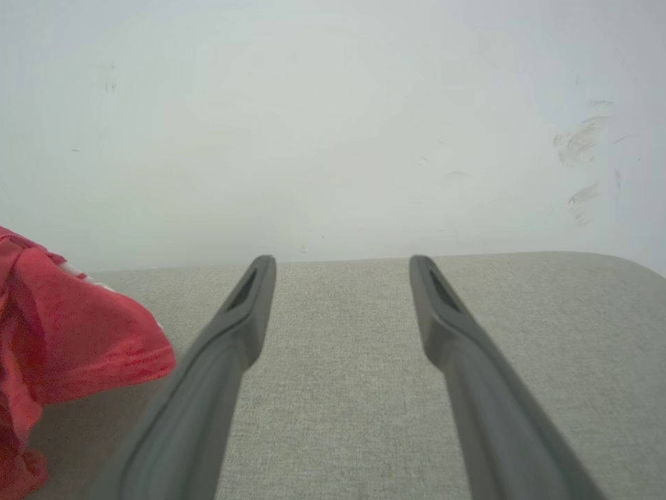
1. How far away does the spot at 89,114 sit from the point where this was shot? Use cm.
approx. 55.1 centimeters
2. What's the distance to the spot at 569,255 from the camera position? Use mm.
approx. 447 millimeters
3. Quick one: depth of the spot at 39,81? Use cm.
approx. 53.5 centimeters
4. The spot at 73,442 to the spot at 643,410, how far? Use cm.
approx. 39.2 centimeters
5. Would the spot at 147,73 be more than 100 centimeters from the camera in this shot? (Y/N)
N
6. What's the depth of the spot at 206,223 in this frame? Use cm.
approx. 61.9 centimeters
